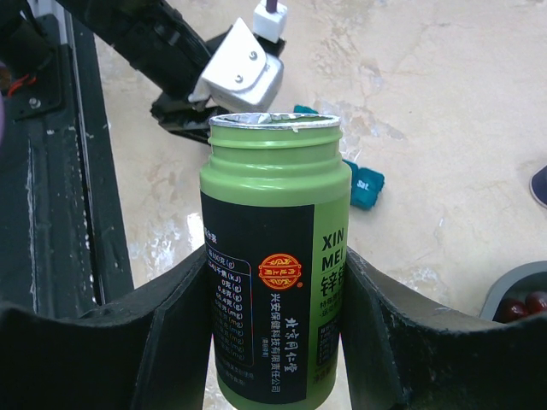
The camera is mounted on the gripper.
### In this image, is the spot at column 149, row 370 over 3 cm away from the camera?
Yep.

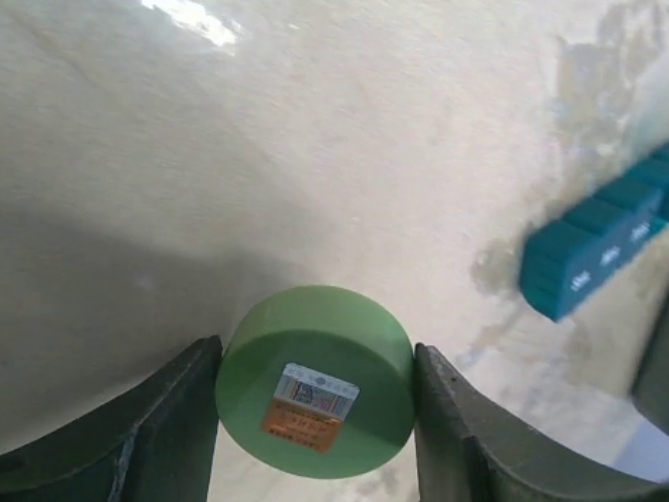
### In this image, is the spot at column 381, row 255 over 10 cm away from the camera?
Yep.

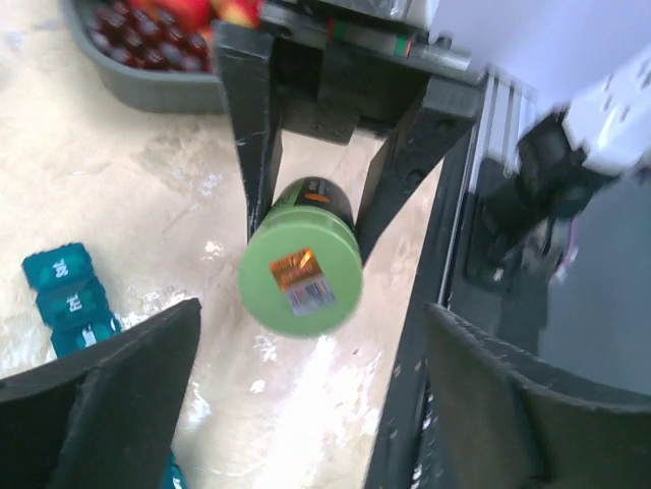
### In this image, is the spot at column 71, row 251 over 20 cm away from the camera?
Yep.

